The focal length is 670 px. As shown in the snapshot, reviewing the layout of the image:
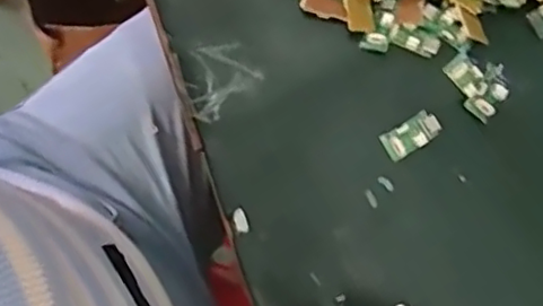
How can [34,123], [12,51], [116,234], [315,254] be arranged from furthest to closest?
[12,51], [34,123], [116,234], [315,254]

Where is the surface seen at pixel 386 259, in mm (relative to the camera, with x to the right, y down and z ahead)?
(61, 56, 367)

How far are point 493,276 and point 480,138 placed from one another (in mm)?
73

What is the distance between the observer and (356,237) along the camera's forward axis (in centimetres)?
36.9

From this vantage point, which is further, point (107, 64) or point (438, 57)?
point (107, 64)

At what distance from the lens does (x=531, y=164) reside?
0.370m

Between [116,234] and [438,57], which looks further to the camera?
[116,234]

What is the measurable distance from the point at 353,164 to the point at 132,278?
15.1 cm

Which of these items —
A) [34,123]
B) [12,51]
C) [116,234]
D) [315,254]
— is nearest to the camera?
[315,254]

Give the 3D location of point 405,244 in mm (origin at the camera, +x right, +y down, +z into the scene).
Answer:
(72, 48, 369)

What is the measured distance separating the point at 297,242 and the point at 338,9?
13.1 cm

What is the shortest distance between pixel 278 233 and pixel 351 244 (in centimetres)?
4.0

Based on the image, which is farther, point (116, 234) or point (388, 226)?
point (116, 234)

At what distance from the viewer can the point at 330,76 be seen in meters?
0.376

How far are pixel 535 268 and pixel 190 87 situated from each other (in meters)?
0.208

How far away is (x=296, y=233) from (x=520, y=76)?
0.153 metres

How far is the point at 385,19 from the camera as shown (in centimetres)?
37.2

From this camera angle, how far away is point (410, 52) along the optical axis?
373mm

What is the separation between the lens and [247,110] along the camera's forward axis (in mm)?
370

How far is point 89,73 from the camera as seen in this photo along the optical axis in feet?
1.814

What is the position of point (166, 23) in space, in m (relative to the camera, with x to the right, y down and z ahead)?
(-0.061, -0.075, 0.382)

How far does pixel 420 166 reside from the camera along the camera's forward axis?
373 mm

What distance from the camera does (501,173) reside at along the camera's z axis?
37.1 cm
